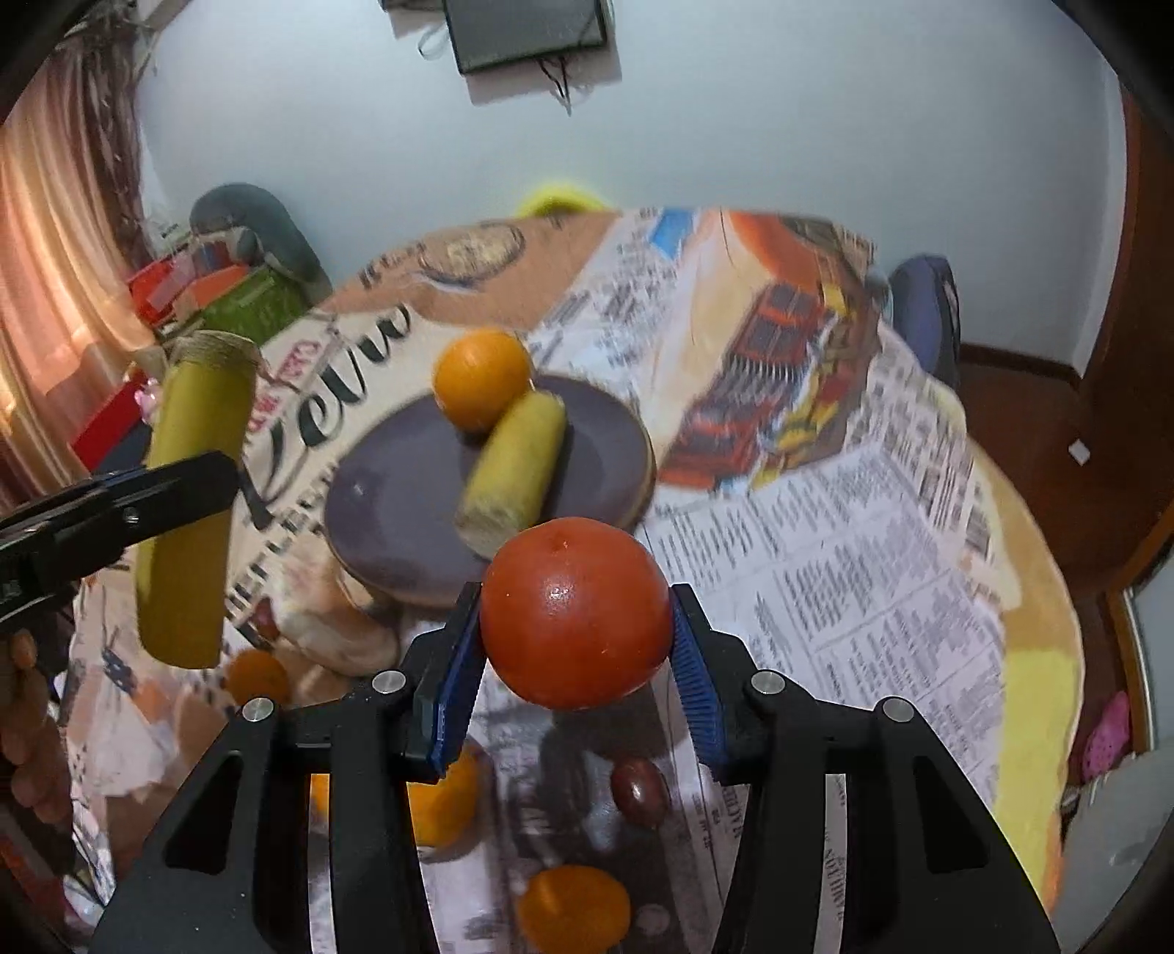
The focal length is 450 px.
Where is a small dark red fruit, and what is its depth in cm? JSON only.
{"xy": [640, 782], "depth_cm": 13.6}
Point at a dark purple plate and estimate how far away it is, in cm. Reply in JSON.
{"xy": [397, 505], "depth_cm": 25.8}
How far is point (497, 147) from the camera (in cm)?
100.0
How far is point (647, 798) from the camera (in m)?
0.13
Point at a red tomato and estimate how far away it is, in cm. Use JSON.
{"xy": [577, 613], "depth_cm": 9.1}
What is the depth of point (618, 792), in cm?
13.7
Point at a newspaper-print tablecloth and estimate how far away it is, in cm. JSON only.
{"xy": [844, 528], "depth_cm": 19.8}
